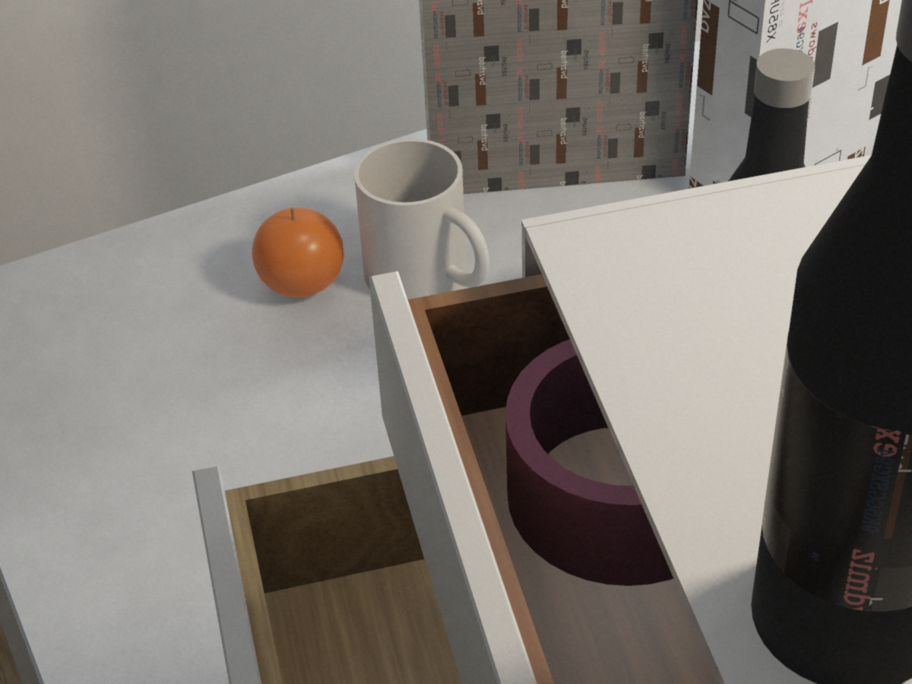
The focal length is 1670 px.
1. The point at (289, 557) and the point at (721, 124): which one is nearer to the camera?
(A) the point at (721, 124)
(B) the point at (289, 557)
(B)
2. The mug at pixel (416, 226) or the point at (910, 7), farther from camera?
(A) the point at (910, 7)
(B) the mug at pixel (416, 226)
(B)
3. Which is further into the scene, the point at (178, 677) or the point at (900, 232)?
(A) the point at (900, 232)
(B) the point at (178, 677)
(B)
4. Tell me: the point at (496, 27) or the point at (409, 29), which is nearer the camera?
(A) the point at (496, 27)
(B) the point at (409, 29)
(A)
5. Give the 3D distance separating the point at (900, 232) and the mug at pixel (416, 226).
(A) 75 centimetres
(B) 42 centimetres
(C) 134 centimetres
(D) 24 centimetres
(A)
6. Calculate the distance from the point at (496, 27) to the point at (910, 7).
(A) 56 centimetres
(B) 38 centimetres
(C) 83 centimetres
(C)
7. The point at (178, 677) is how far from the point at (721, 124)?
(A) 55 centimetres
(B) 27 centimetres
(A)
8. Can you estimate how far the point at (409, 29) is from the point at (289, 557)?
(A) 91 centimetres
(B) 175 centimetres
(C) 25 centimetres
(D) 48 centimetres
(A)
